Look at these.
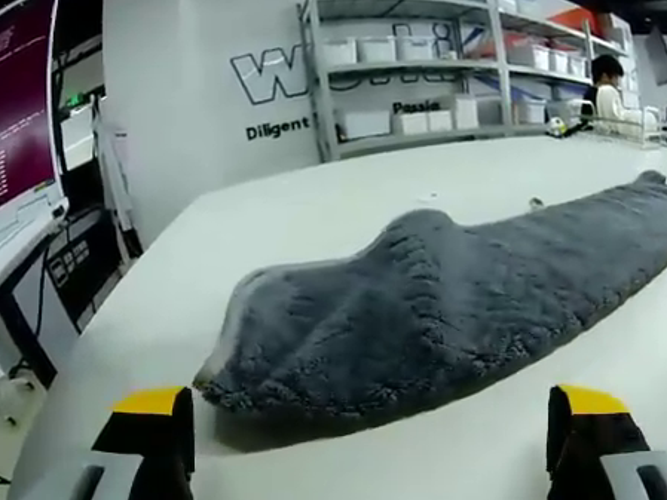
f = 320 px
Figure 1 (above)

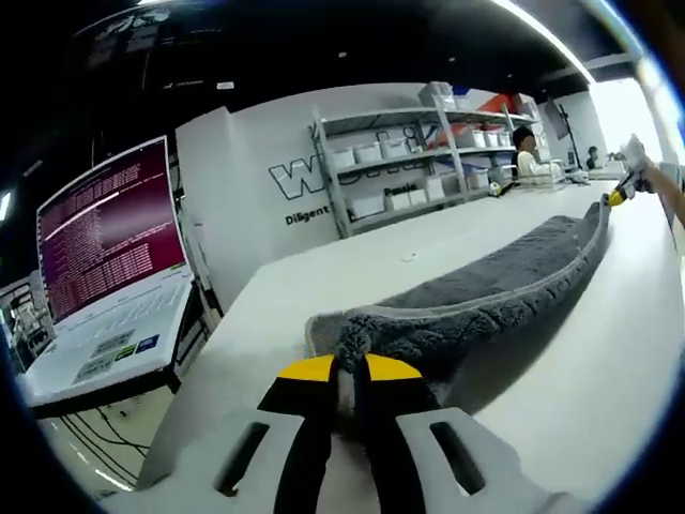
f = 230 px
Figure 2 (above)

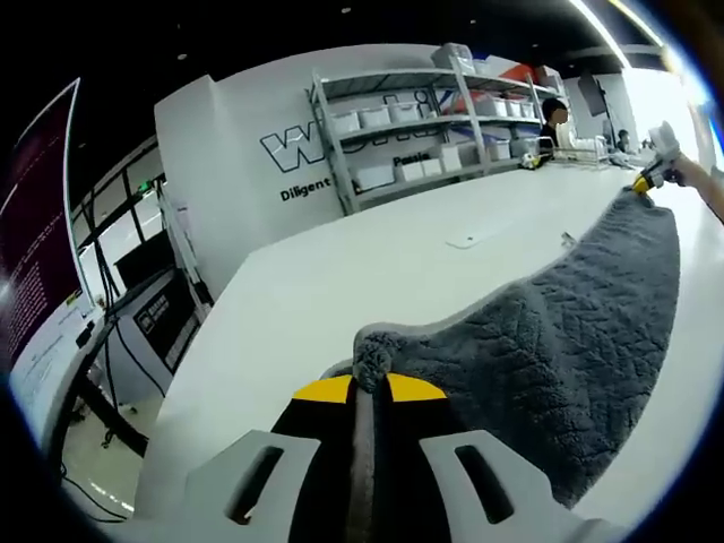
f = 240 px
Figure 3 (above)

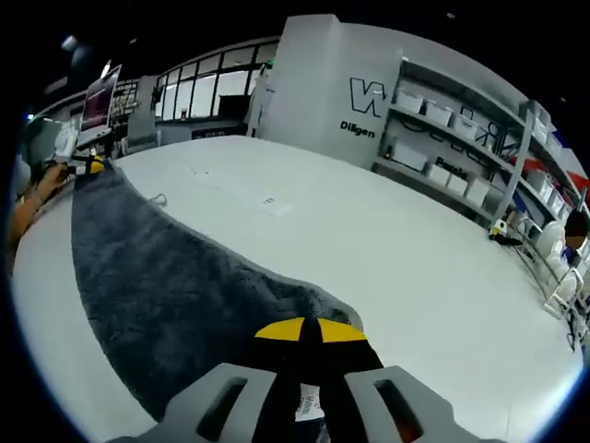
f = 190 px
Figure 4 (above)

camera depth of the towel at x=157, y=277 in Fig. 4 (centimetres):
15.1
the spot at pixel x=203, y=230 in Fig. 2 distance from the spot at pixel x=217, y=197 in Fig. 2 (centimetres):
42.2
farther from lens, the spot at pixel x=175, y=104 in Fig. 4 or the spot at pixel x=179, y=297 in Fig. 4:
spot at pixel x=175, y=104 in Fig. 4
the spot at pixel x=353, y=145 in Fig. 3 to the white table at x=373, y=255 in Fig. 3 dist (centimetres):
235.8
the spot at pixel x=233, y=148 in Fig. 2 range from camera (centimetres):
231.2
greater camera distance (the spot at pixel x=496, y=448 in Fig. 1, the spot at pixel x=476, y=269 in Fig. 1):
spot at pixel x=476, y=269 in Fig. 1
